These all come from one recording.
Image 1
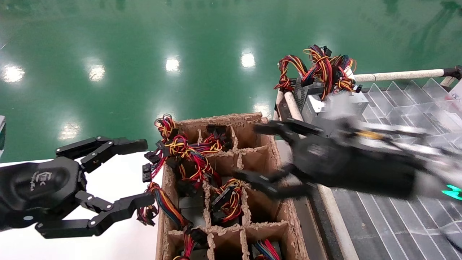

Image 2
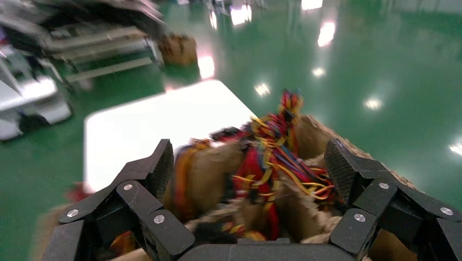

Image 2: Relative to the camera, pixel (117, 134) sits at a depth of 822 mm.
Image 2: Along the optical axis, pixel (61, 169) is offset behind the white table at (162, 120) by 791 mm.
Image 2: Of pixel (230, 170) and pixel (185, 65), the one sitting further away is pixel (185, 65).
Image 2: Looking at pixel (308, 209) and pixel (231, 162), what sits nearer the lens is pixel (308, 209).
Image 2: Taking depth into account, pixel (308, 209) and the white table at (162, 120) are 685 mm apart.
